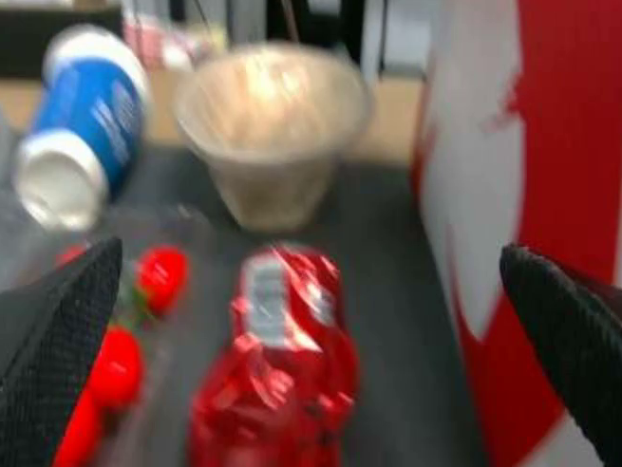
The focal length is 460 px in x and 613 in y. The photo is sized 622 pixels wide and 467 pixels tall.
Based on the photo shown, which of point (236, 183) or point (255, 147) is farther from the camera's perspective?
point (255, 147)

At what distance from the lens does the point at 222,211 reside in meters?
0.378

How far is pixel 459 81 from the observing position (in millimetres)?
246

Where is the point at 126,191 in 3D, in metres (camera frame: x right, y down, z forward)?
(-0.165, -0.028, 0.399)

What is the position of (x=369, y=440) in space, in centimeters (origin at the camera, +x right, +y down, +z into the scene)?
(2.7, 7.3, 22.0)

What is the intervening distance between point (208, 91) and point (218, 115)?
0.70 inches

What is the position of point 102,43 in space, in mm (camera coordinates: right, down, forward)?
(-185, -127, 393)

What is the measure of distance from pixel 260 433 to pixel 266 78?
12.83 inches

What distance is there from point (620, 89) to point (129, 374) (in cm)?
19.4

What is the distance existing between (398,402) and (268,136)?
24.9 centimetres

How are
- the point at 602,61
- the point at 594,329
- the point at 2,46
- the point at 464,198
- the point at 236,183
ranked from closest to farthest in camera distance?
the point at 594,329
the point at 602,61
the point at 464,198
the point at 236,183
the point at 2,46

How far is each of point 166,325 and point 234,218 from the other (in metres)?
0.119

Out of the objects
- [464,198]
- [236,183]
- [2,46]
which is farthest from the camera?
[2,46]

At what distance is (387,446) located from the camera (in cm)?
21.8

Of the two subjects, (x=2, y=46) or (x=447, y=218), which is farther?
(x=2, y=46)

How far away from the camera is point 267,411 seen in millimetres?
178

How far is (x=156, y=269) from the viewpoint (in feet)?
0.864

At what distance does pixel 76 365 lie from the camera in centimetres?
9.2

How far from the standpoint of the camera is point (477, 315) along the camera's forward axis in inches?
8.59

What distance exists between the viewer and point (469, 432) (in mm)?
228

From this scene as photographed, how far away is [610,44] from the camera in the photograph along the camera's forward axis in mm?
132

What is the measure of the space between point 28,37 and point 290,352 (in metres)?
0.561

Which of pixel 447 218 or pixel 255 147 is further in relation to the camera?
pixel 255 147
